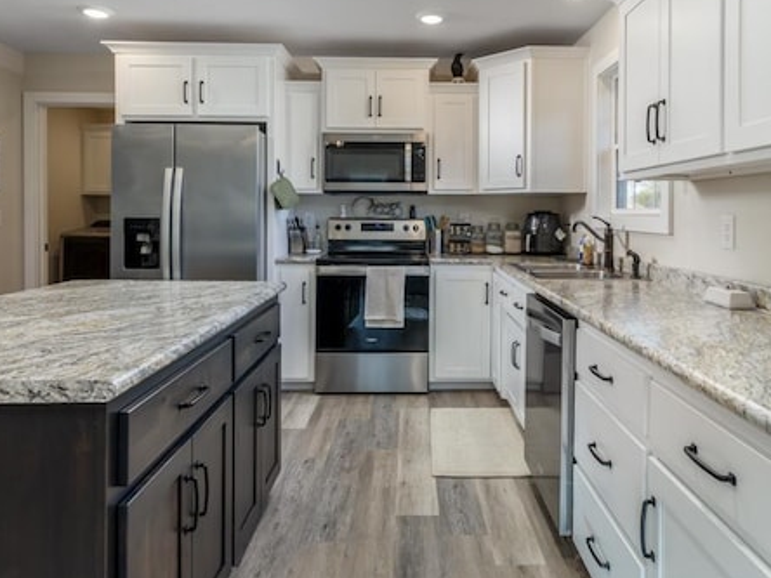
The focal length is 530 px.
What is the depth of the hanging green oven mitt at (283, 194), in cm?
363.1
